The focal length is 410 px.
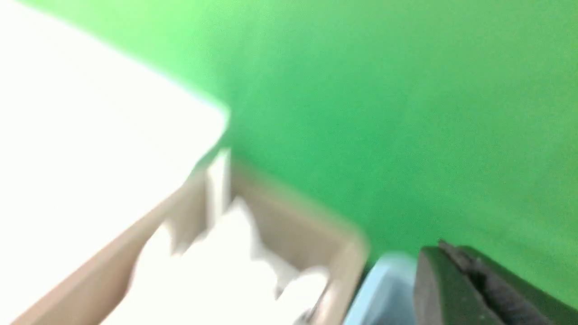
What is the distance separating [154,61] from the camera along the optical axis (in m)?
0.498

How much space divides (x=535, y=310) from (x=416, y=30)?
27.2 centimetres

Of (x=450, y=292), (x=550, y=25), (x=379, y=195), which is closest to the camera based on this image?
(x=450, y=292)

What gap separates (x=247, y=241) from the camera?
0.489 meters

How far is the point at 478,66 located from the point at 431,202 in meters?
0.136

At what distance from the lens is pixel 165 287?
0.410m

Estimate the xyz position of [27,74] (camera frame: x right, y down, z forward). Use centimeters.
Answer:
(-36.9, -13.1, 56.1)

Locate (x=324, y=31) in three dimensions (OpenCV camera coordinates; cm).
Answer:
(2.3, -12.0, 35.6)

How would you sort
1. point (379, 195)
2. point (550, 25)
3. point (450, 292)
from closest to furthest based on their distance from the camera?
1. point (450, 292)
2. point (550, 25)
3. point (379, 195)

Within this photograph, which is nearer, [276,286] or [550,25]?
[550,25]

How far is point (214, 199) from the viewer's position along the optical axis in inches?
19.05

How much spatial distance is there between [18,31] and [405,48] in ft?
1.755

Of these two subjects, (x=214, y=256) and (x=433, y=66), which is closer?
(x=433, y=66)

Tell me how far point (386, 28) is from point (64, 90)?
1.439 feet

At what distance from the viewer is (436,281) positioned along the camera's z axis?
9.3 centimetres

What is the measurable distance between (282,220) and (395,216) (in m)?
0.144

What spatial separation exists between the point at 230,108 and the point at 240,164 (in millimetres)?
73

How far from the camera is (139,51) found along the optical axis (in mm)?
503

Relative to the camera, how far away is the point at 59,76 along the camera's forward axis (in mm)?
548

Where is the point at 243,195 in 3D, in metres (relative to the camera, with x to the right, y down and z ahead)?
(-0.067, 0.032, 0.509)

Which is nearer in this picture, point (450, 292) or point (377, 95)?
point (450, 292)

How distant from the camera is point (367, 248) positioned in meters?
0.457

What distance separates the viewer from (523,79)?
292 millimetres
